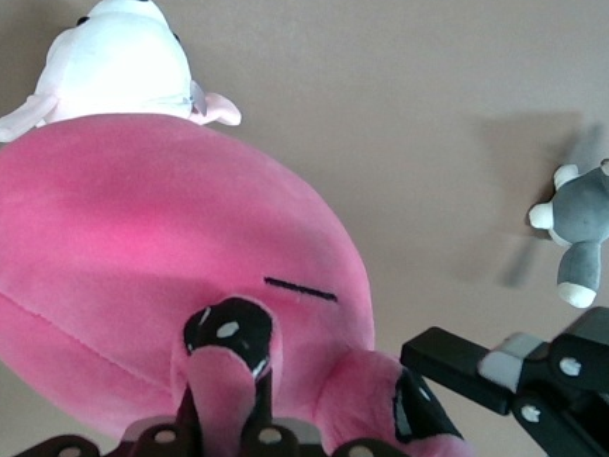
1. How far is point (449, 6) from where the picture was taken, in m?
0.638 meters
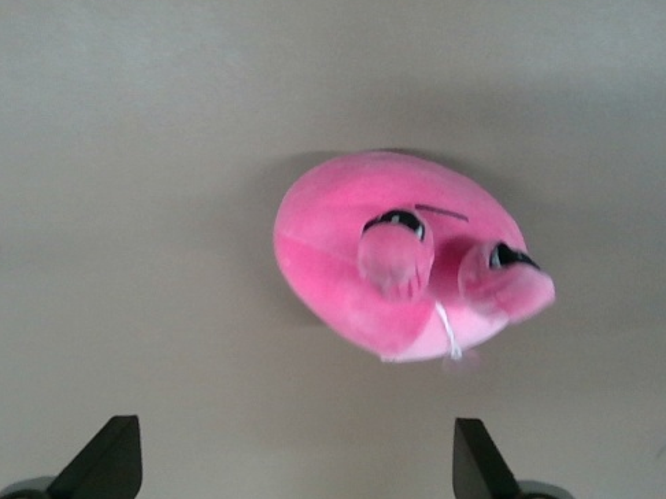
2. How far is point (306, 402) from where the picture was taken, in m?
0.522 meters
